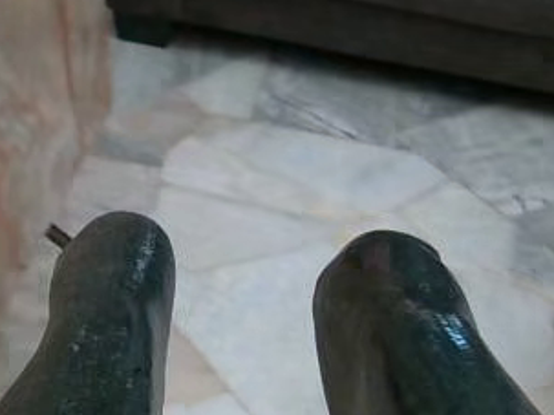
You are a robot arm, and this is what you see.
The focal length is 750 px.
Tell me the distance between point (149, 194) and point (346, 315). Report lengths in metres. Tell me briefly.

The distance from point (149, 194) to point (346, 315) is 1.202 m.

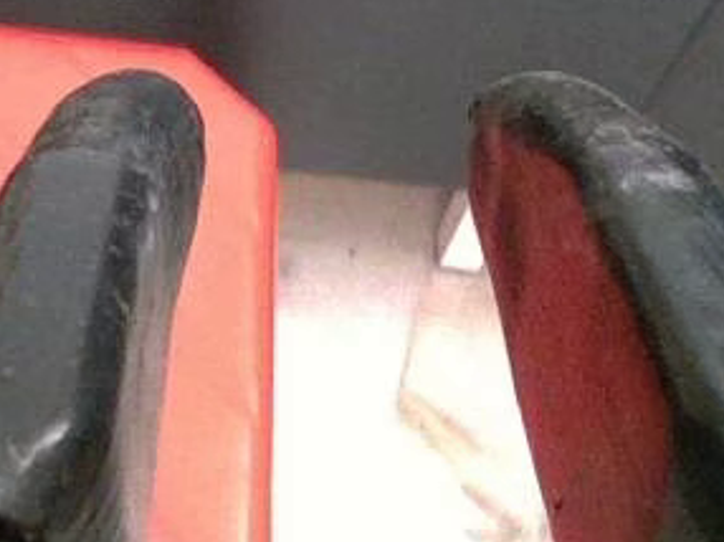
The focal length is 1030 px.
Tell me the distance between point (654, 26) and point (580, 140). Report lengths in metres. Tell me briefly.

The distance from point (654, 26) to point (580, 140) is 0.473 m.

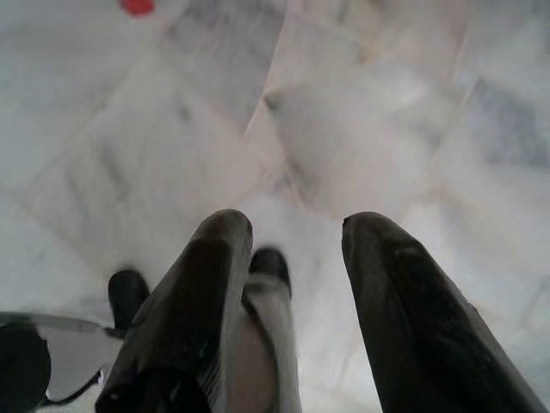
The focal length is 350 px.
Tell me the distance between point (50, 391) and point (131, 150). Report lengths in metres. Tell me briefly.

The distance from point (50, 391) to point (131, 150) is 0.418 m.

